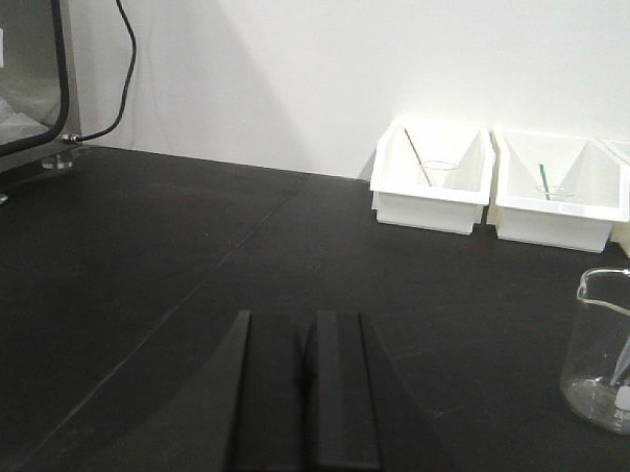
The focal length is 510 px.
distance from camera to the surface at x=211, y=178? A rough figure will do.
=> That's 34 inches.
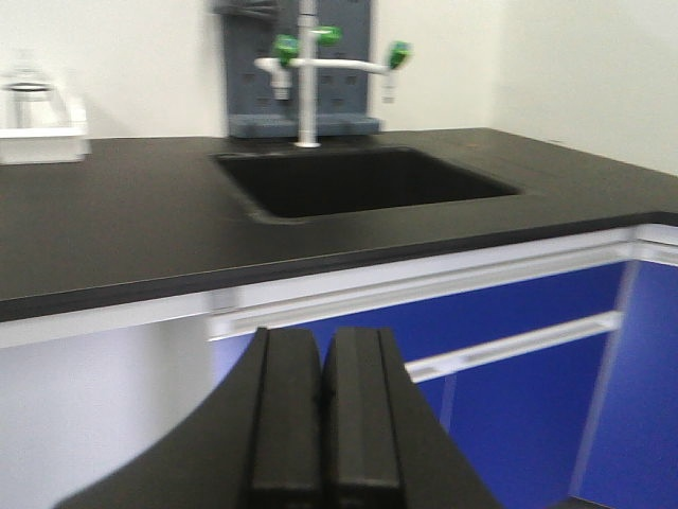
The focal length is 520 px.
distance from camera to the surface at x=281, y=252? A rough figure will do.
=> That's 26 inches.
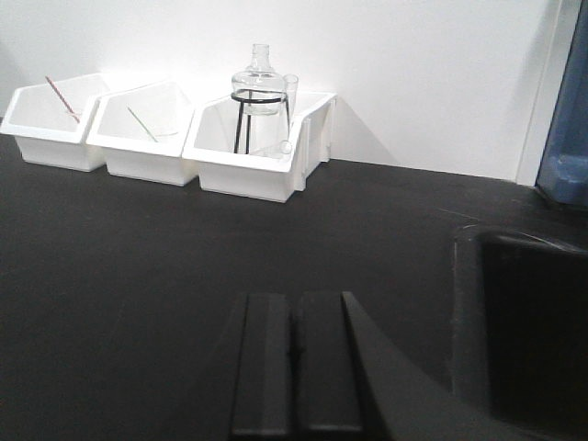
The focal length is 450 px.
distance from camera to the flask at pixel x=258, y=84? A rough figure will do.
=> That's 24 inches.
